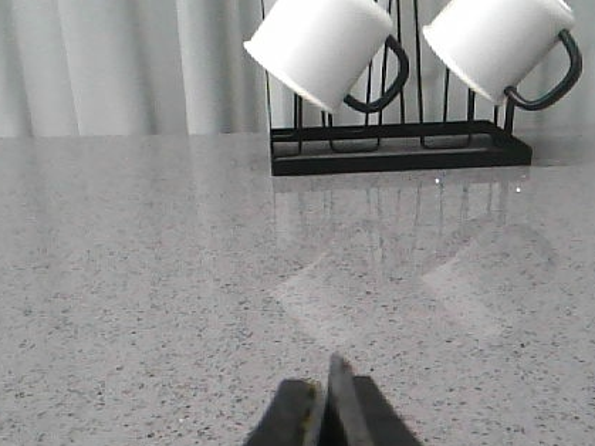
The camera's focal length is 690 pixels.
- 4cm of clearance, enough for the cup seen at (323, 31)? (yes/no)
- No.
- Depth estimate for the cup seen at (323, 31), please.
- About 20.3in.
